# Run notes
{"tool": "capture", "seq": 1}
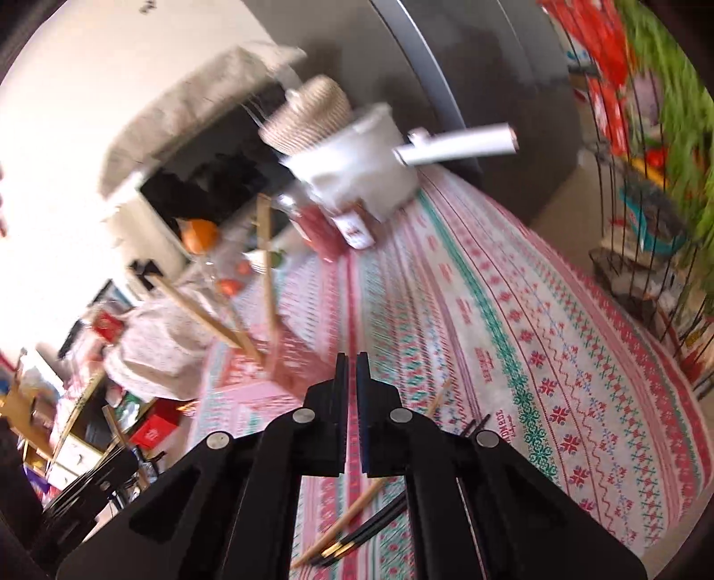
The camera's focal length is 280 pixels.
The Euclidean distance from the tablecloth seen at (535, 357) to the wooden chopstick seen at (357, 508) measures 8.0 inches.
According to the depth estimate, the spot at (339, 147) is 15.6 inches from the camera.
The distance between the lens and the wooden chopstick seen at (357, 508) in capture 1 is 7.2 inches.
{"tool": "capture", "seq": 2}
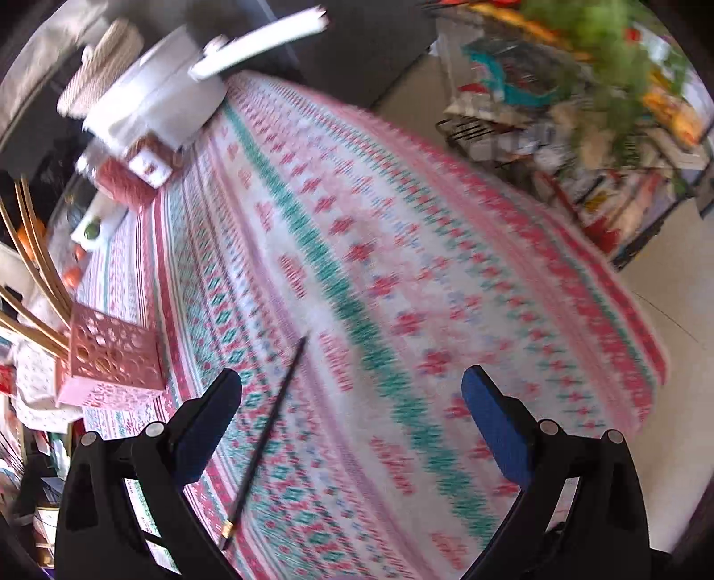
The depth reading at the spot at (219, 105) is 14.0 inches.
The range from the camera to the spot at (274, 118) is 10.8 inches.
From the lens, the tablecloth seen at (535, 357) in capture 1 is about 7.8 inches away.
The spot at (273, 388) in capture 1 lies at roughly 8.6 inches from the camera.
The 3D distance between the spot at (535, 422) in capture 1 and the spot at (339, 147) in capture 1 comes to 17.3 inches.
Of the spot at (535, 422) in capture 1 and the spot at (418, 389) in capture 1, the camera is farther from the spot at (418, 389) in capture 1.
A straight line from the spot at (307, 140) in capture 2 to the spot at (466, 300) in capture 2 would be 8.2 inches long.
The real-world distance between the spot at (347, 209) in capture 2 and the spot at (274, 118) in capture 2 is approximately 7.8 inches.
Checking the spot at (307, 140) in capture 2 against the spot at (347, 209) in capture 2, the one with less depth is the spot at (347, 209) in capture 2.
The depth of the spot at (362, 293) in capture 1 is 15.3 inches.
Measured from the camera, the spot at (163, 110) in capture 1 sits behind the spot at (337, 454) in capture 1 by 13.5 inches.
